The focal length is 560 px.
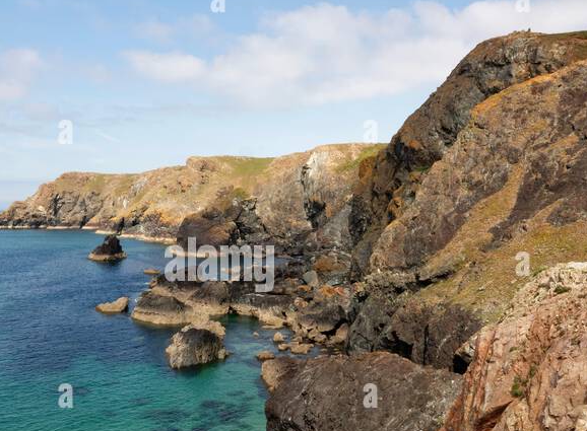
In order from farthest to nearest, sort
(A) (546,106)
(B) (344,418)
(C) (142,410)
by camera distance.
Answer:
(A) (546,106)
(C) (142,410)
(B) (344,418)

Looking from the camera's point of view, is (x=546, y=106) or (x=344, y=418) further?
(x=546, y=106)

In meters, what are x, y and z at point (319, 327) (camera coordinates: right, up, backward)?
(3.25, -15.87, -77.08)

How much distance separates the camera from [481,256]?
183 ft

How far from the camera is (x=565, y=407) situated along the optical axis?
70.2ft

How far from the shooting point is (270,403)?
39539 millimetres

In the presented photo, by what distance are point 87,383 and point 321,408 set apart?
32478mm

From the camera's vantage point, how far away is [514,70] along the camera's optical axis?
3142 inches

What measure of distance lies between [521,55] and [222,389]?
57468mm

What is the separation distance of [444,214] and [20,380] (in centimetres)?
4988

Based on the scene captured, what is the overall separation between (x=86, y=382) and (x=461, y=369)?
38.7m

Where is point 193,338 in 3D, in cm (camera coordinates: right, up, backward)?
(-1235, -1506, -6518)

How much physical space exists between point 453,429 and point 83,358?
50.3m

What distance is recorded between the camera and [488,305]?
47160mm

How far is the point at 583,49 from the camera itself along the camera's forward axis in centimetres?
7990

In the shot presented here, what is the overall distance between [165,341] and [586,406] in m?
62.4

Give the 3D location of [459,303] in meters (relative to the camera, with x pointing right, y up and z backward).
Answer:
(13.92, -7.98, -49.62)

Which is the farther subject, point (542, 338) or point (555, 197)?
point (555, 197)

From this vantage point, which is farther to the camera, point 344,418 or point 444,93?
point 444,93

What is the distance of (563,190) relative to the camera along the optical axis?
59144mm

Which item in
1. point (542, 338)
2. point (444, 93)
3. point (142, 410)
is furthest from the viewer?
point (444, 93)

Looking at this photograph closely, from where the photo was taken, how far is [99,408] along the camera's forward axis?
50.4 meters

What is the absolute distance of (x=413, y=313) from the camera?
174ft
